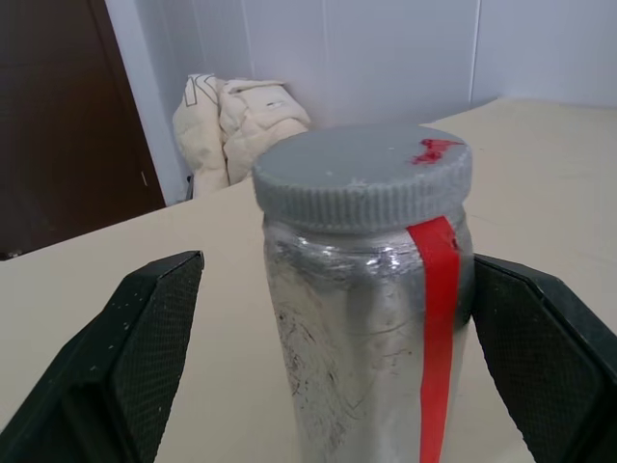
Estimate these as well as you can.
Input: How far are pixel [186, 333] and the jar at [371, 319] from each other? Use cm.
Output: around 4 cm
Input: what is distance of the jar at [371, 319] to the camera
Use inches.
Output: around 3 in
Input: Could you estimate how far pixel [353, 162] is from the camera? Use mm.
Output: around 72 mm
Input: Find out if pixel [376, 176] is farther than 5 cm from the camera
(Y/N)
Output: Y
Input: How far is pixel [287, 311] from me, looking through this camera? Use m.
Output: around 0.09 m
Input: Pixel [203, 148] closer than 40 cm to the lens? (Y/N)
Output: N
